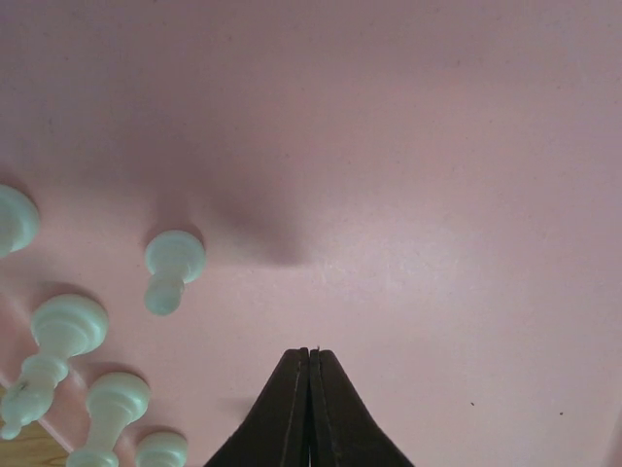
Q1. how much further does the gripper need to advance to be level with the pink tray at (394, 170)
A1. Still 2.9 centimetres.

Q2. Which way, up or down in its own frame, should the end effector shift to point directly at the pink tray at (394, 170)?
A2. Move up.

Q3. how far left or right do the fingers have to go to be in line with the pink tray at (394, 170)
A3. My estimate is 2.3 centimetres to the right.

